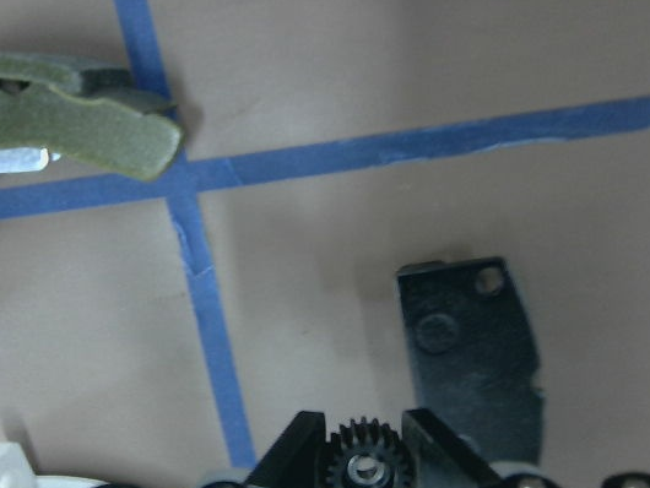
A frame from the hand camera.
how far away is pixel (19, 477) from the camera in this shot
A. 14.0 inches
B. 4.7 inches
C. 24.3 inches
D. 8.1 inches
D
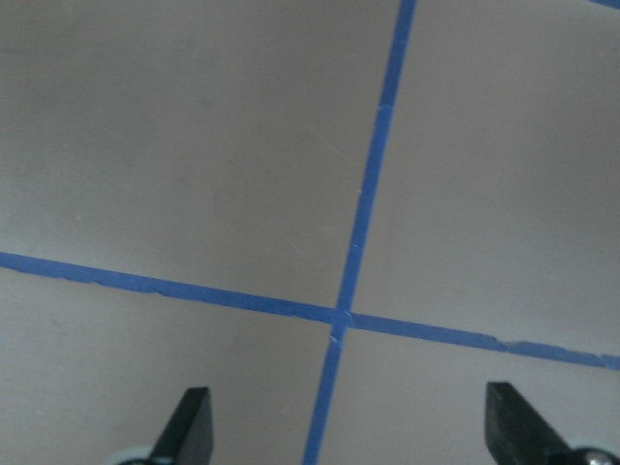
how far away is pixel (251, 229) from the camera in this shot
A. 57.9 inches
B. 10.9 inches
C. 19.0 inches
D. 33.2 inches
B
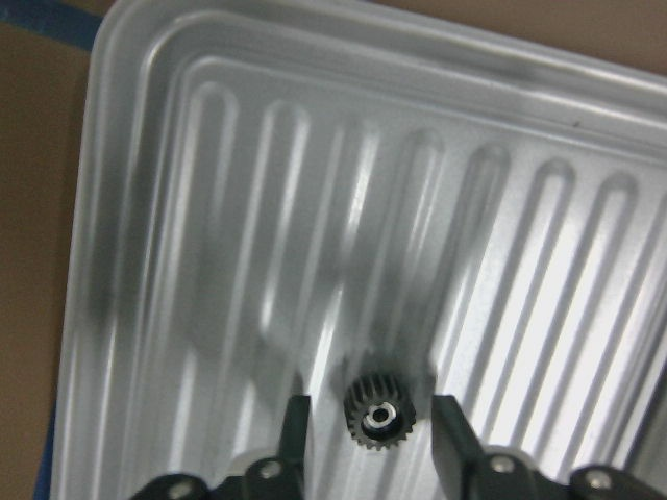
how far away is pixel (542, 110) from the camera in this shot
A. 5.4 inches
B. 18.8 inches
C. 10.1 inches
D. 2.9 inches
A
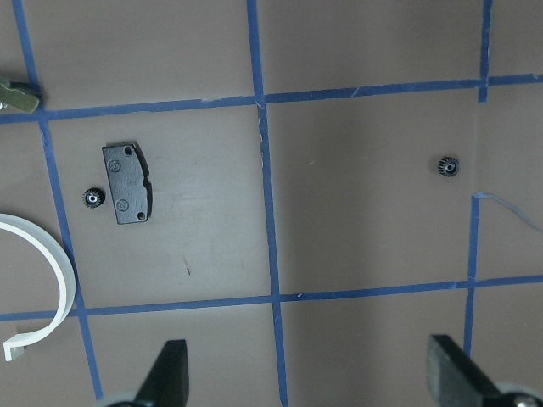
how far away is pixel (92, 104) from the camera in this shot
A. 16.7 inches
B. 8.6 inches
A
